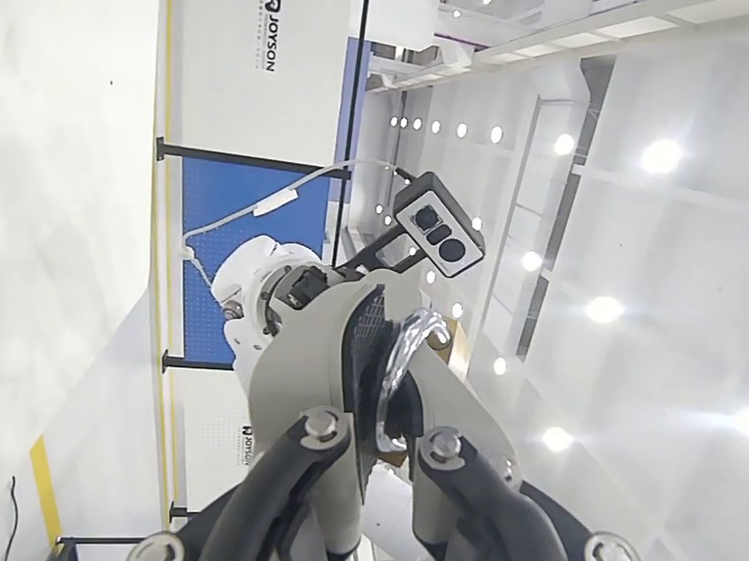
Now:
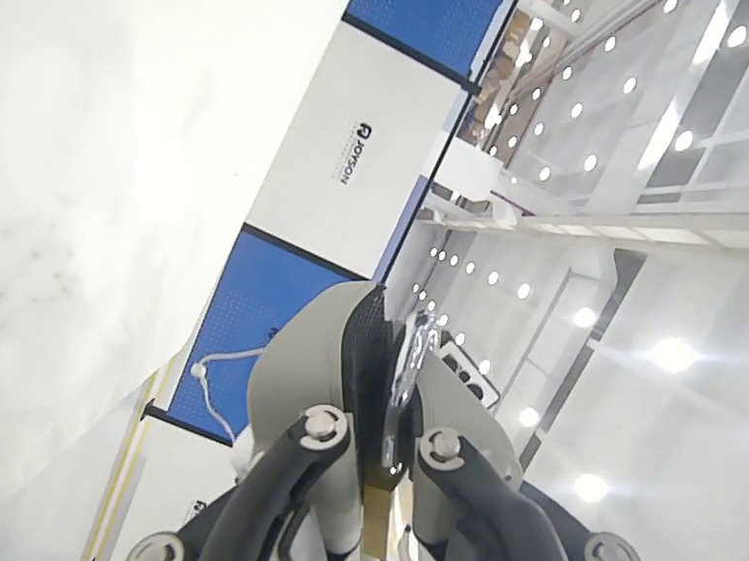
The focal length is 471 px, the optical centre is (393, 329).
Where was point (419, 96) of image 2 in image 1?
out of view
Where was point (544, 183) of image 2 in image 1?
[489, 7]
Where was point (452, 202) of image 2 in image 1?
[397, 60]
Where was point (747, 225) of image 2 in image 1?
out of view
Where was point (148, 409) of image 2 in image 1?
[165, 361]
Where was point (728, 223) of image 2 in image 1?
out of view
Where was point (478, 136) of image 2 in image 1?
out of view
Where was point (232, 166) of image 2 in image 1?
[99, 74]
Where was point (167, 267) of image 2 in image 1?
[73, 206]
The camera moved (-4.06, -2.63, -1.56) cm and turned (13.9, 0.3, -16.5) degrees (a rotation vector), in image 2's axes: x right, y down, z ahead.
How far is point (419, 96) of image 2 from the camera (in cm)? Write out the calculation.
Match in image 1: out of view, so can't triangulate
Depth ≈ 282.7 cm
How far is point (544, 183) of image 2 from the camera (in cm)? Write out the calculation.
Match in image 1: (489, 7)
Lens distortion: too large to triangulate
Depth ≈ 584.1 cm
